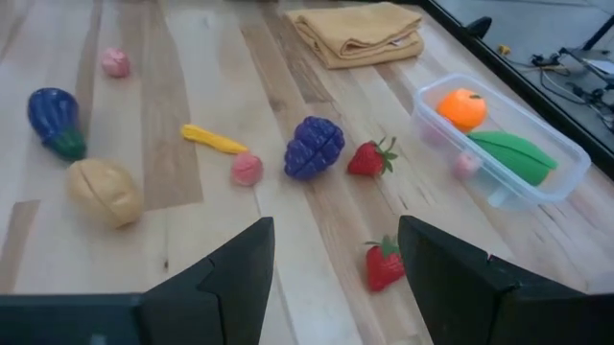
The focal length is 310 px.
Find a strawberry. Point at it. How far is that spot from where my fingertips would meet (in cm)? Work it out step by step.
Where the fingertips would meet: pixel (338, 227), depth ~ 10.9 cm
Strawberry: pixel (385, 264), depth ~ 23.2 cm
Ahead = object depth - fingertip depth = 23.2 - 10.9 = 12.3 cm
Right of the fingertips ~ 4.7 cm
Down from the fingertips ~ 4.8 cm
Total distance = sqrt(ahead**2 + right**2 + down**2) = sqrt(12.3**2 + 4.7**2 + 4.8**2) = 14.0 cm
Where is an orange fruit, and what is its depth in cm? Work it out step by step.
Location: (461, 106)
Edges: (448, 94), (479, 124)
Span in pixels = sqrt((479 - 448)**2 + (124 - 94)**2) = 43 px
Actual span ~ 5.0 cm
Distance from the camera = focal length * actual span / span in pixels = 310 * 5.0 / 43 = 36.0 cm
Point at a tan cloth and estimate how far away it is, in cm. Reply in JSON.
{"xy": [361, 34], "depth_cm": 44.4}
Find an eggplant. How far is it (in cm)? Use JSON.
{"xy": [52, 103], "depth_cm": 26.0}
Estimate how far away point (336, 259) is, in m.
0.26
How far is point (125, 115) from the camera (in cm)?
30.8
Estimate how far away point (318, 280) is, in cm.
24.1
